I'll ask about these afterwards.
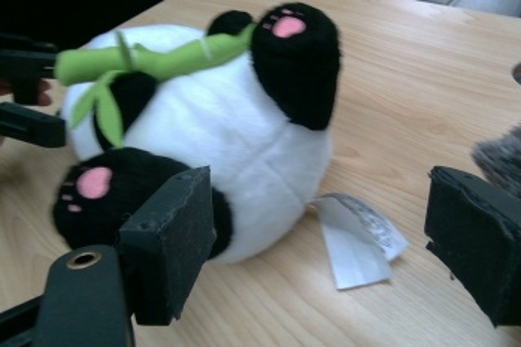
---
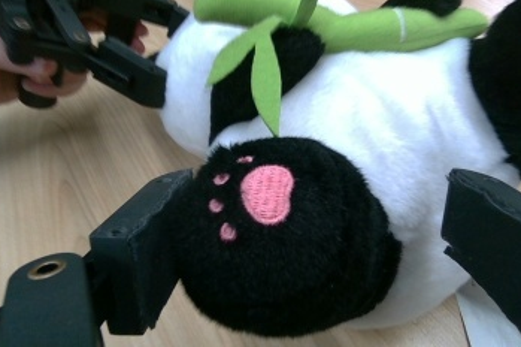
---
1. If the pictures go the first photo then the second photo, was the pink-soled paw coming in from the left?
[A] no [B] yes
[B] yes
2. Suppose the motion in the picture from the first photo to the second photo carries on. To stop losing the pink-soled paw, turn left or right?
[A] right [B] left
[A] right
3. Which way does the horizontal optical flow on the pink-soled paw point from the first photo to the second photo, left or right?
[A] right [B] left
[A] right
